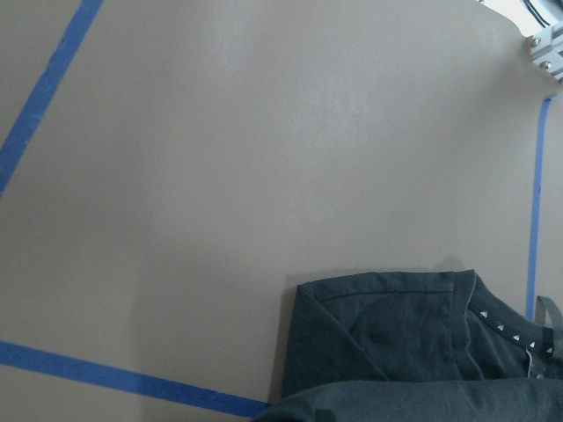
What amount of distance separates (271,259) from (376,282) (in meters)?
0.079

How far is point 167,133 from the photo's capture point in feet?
0.814

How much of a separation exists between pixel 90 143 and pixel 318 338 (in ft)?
0.576

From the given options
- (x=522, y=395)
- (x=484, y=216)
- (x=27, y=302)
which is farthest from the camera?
(x=484, y=216)

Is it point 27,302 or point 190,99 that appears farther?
point 190,99

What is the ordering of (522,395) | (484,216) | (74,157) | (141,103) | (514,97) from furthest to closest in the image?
(514,97) > (484,216) > (522,395) > (141,103) > (74,157)

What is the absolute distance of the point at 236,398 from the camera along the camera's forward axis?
0.236 metres

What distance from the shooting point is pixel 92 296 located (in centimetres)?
21.5

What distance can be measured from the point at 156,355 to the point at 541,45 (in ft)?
1.482

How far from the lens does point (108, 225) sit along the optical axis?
0.225 m

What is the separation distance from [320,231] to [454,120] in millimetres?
174

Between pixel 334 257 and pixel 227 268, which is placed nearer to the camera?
pixel 227 268

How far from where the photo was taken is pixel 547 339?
0.349 metres

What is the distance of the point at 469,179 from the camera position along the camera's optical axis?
0.352 m

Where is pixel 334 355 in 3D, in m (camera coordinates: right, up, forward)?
(0.033, -0.088, 0.254)

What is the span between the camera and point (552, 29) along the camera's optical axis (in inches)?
15.91

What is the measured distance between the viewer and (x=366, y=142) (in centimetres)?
31.2

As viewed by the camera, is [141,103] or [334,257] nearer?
[141,103]

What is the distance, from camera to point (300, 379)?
246 millimetres

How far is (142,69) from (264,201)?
0.110 metres

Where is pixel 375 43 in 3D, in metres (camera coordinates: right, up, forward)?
(0.077, 0.140, 0.336)

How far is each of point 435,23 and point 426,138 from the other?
11.8 centimetres

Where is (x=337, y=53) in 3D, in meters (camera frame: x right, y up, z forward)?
(0.043, 0.124, 0.317)
